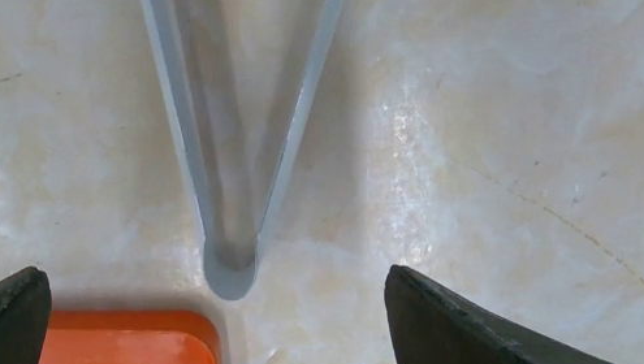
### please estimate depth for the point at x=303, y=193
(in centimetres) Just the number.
21.0

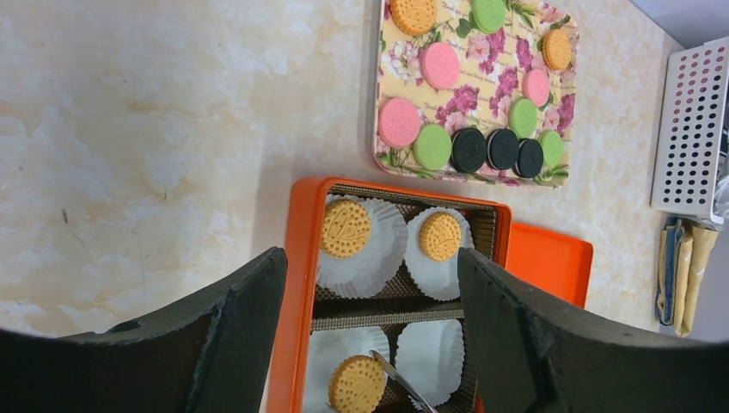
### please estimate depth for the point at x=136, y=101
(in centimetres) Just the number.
24.1

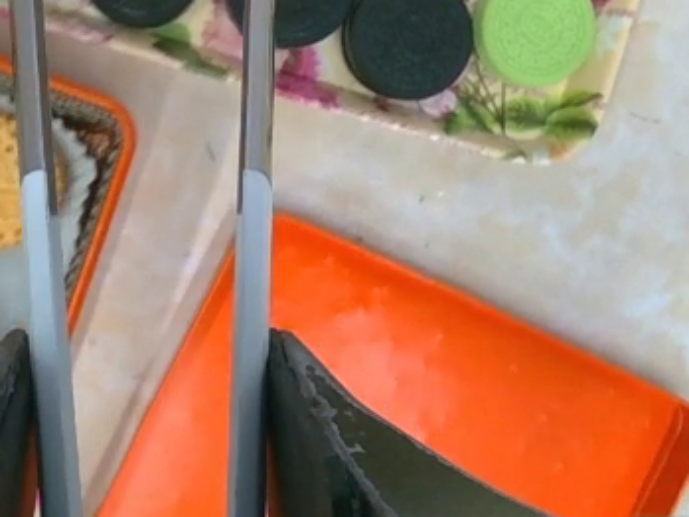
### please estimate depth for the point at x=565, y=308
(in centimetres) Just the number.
36.0

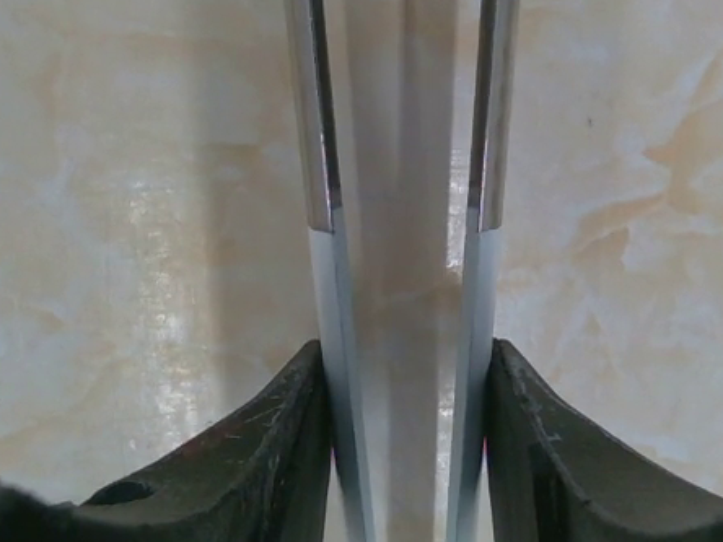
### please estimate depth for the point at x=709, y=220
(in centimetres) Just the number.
15.5

